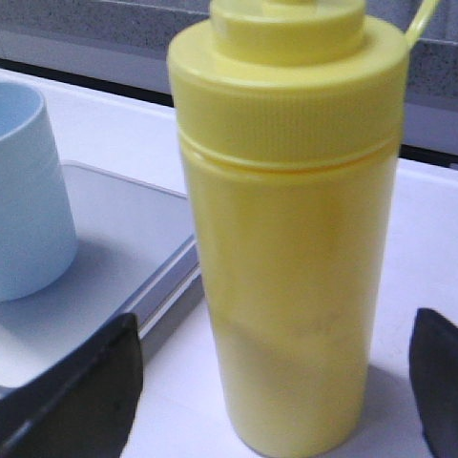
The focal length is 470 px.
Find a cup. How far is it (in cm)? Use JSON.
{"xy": [24, 236], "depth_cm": 20.3}
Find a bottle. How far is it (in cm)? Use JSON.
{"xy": [289, 86], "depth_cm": 9.7}
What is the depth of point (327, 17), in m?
0.101
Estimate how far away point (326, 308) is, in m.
0.133
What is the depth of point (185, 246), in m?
0.255
